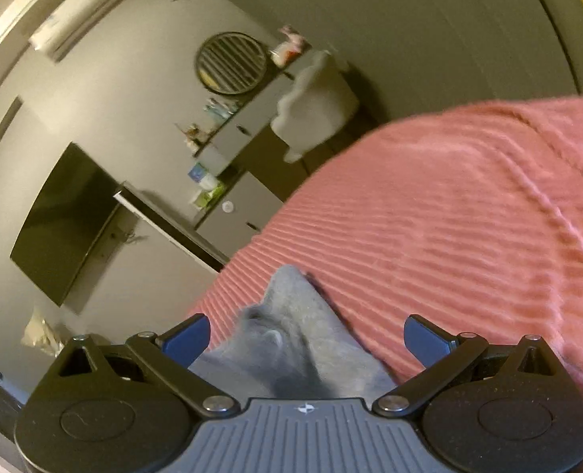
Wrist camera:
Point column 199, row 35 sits 5 ft from the camera.
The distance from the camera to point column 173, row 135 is 6 ft.
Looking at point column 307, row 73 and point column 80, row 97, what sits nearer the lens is point column 307, row 73.
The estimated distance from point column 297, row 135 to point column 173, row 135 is 3 ft.
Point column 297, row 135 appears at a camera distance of 4 ft.
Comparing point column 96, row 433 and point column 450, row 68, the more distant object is point column 450, row 68.
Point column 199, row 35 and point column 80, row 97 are 3 ft apart.
